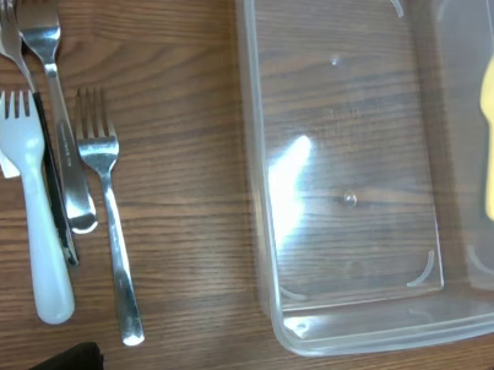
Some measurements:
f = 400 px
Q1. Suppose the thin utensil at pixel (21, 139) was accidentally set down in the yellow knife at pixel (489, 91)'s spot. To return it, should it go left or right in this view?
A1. Left.

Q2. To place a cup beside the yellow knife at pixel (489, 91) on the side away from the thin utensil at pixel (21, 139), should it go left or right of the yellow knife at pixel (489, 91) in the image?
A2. Right.

